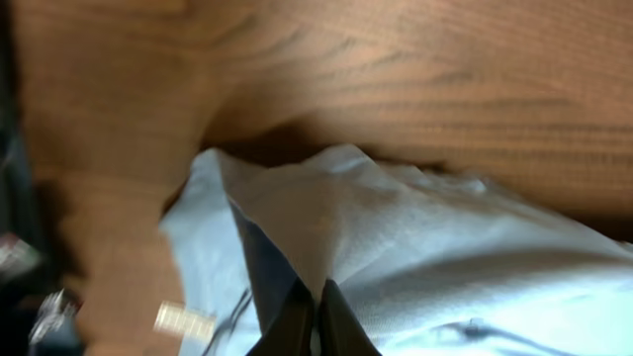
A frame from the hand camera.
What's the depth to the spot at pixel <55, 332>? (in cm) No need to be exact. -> 25 centimetres
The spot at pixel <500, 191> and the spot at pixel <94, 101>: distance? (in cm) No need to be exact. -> 29 centimetres
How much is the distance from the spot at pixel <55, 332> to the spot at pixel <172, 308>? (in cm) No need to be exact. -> 9 centimetres
